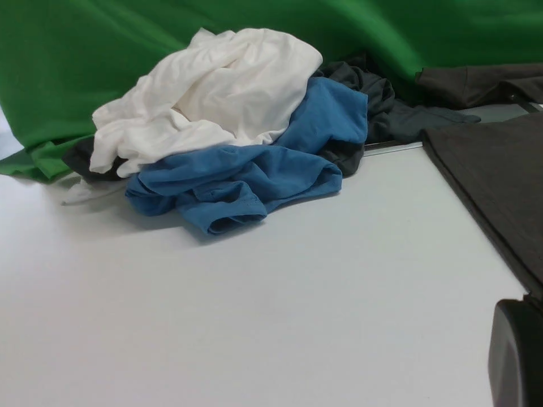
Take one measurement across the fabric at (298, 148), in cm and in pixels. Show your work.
Actual size ≈ 21.5 cm
Endpoints: (179, 212), (365, 113)
Size in pixels = √((365 - 179)² + (212 - 113)²) = 211 px
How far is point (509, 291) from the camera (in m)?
0.358
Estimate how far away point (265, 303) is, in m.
0.374
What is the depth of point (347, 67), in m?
0.616
